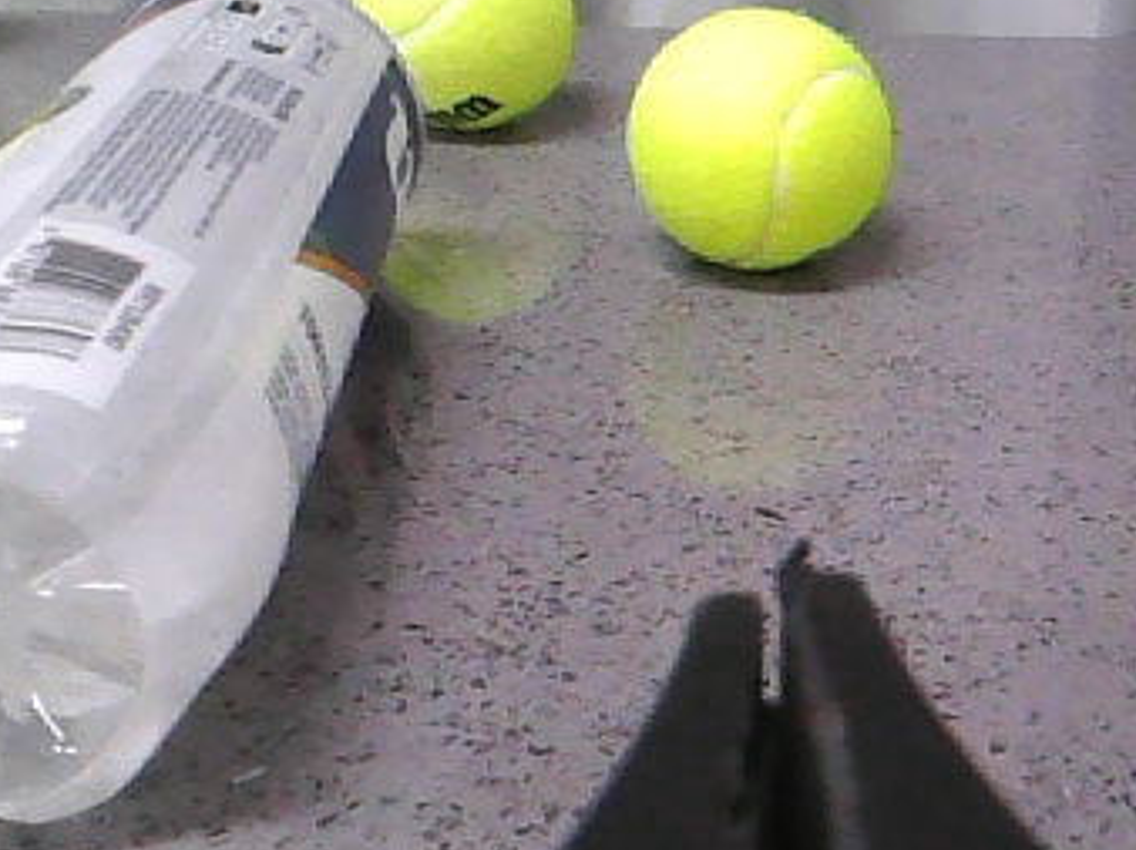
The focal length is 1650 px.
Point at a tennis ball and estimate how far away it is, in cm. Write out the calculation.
Location: (757, 119)
Endpoints: (630, 137), (892, 137)
Apparent size = 892 - 630 = 262 px
Actual size ~ 6.6 cm
Distance = focal length * actual size / apparent size = 1650 * 6.6 / 262 = 41.6 cm
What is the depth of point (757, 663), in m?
0.101
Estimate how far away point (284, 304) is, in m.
0.274
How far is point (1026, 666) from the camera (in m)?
0.281
